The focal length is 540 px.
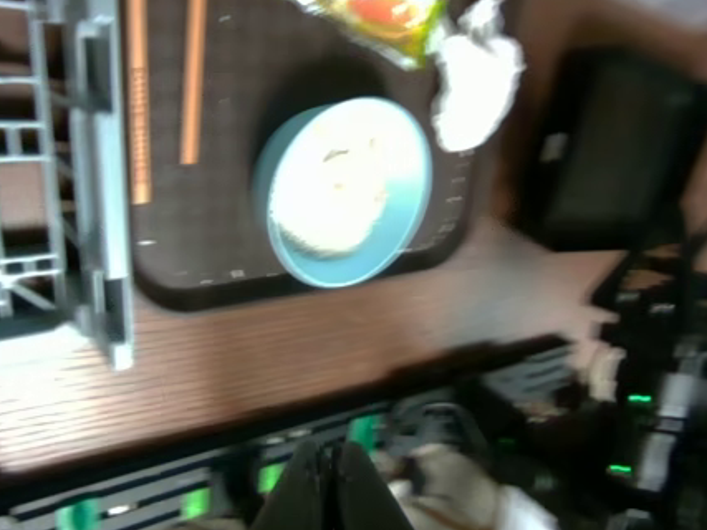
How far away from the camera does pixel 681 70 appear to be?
1.826 feet

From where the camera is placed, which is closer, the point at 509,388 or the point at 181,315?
the point at 181,315

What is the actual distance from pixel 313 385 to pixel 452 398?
15.2 cm

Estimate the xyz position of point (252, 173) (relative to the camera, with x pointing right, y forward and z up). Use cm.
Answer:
(-6.4, 33.8, 5.8)

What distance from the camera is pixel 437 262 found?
0.467 metres

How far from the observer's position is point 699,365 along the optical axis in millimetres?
342

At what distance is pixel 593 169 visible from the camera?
561 mm

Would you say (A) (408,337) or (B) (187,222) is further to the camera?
(A) (408,337)

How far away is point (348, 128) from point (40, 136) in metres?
0.182

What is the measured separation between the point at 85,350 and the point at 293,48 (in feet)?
0.725

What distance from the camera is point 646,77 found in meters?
0.543

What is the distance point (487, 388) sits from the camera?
0.524 meters

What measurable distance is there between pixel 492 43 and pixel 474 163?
0.320 ft

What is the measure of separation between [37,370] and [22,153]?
12.8cm

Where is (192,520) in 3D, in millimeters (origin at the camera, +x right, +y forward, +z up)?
(-118, 384, -189)

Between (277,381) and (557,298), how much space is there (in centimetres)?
36.7

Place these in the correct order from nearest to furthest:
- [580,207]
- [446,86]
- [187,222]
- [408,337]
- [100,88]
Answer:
[100,88], [187,222], [446,86], [408,337], [580,207]

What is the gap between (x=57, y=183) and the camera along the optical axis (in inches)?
10.34

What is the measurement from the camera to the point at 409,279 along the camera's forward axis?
0.465 m

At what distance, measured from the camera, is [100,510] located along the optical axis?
1.108 ft

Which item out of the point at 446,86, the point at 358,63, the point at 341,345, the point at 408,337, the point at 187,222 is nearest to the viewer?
the point at 187,222

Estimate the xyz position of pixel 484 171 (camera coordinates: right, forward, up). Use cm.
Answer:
(10.9, 46.3, 7.9)

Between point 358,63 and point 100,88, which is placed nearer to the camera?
point 100,88
